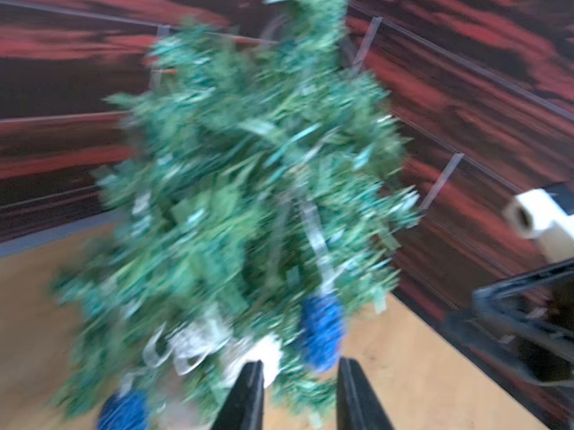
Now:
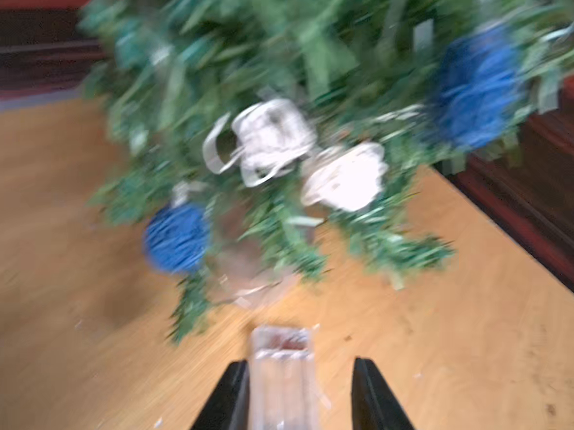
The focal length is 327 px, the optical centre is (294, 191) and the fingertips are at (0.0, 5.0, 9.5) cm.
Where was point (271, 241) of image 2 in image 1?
[205, 403]
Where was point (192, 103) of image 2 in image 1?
[136, 323]
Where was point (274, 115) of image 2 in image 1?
[200, 322]
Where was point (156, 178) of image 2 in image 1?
[106, 371]
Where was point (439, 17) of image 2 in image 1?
[302, 263]
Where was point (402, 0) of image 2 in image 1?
[279, 244]
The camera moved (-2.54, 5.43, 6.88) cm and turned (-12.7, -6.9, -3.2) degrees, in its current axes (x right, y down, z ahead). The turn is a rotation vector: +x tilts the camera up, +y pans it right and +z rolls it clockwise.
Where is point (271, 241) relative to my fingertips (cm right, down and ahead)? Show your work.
Match in image 1: (205, 403)
Lens distortion: small, but non-square pixels can throw off triangulation
Depth by eye ≈ 18.9 cm
Right of the camera ≈ -1.4 cm
Down from the camera ≈ 2.7 cm
Offset = (right, down, depth) - fingertips = (-1.4, 2.7, 18.9) - (0.0, 5.0, 9.5) = (-1.4, -2.3, 9.4) cm
Between the fingers? no
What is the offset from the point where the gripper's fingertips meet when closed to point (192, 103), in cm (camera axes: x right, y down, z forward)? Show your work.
Match in image 1: (136, 323)
Lens distortion: small, but non-square pixels can throw off triangulation
Depth by eye ≈ 12.2 cm
Right of the camera ≈ -3.8 cm
Down from the camera ≈ -3.1 cm
Offset = (right, down, depth) - fingertips = (-3.8, -3.1, 12.2) - (0.0, 5.0, 9.5) = (-3.8, -8.1, 2.7) cm
Between the fingers? no
